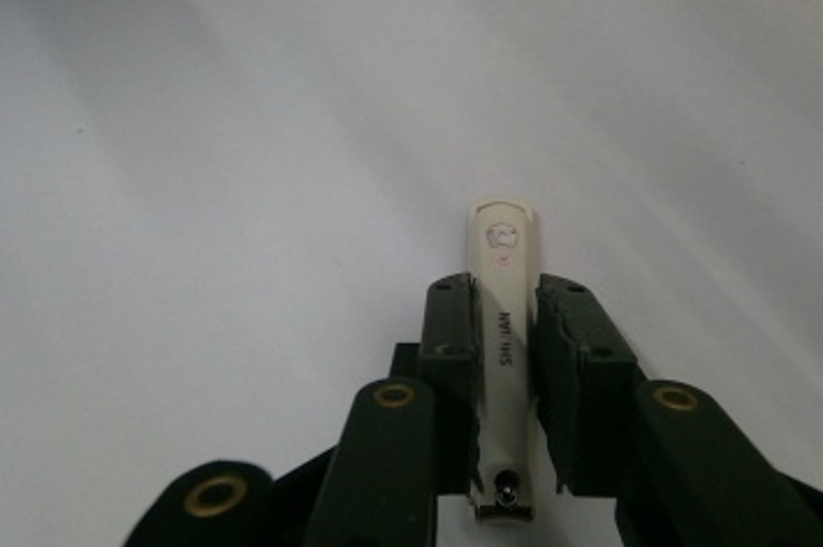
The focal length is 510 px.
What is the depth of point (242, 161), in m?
0.14
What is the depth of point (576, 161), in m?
0.13
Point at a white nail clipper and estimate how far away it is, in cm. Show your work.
Pixel: (499, 219)
Endpoints: (501, 198), (501, 520)
Span in pixels = 520 - 198 = 322 px
True span: about 5.8 cm
Depth = focal length * true span / span in pixels = 510 * 5.8 / 322 = 9.2 cm
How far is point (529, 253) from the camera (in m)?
0.10
